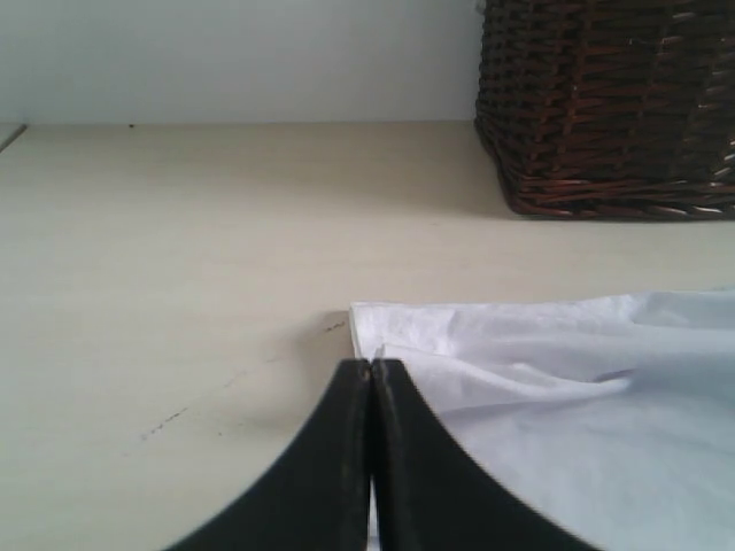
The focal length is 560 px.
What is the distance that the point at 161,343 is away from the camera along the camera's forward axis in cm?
37.7

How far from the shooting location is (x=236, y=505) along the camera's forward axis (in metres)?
0.068

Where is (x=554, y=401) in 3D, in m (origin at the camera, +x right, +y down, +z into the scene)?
(0.110, 0.088, 0.331)

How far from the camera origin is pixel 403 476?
7.4cm

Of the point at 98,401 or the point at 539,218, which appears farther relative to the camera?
the point at 539,218

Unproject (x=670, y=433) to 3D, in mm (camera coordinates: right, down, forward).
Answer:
(165, 100, 310)

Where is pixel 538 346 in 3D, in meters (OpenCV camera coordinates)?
(0.112, 0.062, 0.368)

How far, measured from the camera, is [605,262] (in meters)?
0.449

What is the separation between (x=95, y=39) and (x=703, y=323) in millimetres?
635

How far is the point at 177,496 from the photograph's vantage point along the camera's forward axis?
28.8cm

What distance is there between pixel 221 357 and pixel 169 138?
1.214 feet

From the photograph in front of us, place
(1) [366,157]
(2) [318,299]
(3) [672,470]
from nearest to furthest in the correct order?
(3) [672,470], (2) [318,299], (1) [366,157]

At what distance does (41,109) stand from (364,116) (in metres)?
0.378

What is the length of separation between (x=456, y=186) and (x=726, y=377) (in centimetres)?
28.5

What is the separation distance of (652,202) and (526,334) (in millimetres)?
201

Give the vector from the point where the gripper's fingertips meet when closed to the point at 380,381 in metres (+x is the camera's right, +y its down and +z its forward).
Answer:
(0.001, -0.008, -0.016)

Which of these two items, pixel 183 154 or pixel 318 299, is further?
pixel 183 154

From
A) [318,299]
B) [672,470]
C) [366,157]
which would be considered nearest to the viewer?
[672,470]

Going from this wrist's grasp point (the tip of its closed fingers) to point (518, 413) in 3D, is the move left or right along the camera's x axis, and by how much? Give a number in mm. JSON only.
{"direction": "right", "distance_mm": 86}

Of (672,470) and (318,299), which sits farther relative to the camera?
(318,299)

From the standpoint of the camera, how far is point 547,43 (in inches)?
16.90

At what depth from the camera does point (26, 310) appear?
0.405m

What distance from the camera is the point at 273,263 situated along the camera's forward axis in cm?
45.0

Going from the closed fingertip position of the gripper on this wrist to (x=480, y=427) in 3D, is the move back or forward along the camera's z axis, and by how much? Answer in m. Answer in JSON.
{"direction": "forward", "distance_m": 0.198}

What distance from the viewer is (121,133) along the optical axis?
658 mm

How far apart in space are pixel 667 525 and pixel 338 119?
1.755ft

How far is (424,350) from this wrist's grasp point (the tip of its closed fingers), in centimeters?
25.0
